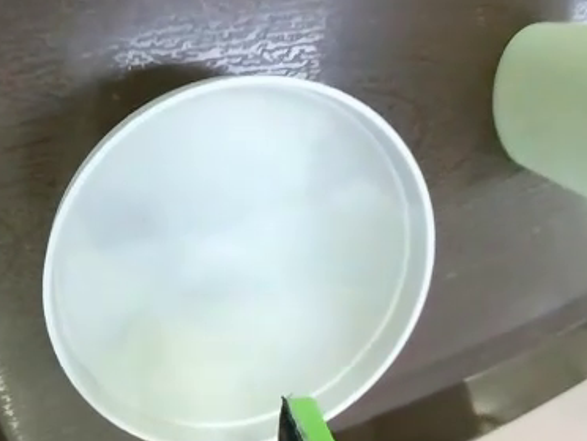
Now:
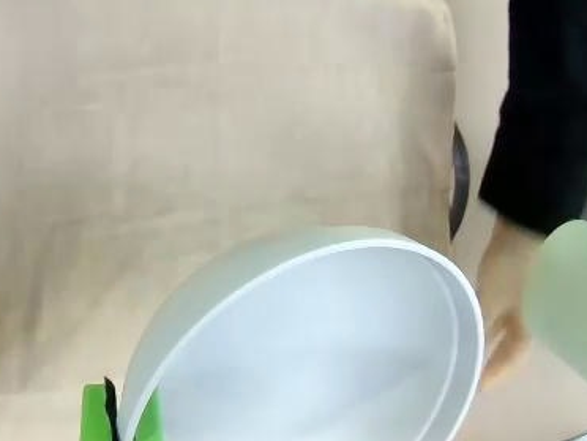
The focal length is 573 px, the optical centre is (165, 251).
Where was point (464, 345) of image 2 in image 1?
moved
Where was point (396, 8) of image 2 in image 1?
out of view
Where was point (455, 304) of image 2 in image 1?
moved
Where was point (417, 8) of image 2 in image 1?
out of view
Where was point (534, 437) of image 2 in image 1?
out of view
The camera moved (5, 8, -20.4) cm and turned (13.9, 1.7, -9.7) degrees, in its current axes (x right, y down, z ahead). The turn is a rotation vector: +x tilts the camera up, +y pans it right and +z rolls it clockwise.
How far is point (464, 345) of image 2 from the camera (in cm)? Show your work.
In image 1: it moved, so can't triangulate
Depth ≈ 16.0 cm
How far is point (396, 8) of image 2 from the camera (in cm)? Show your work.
In image 1: out of view, so can't triangulate
Depth ≈ 40.8 cm
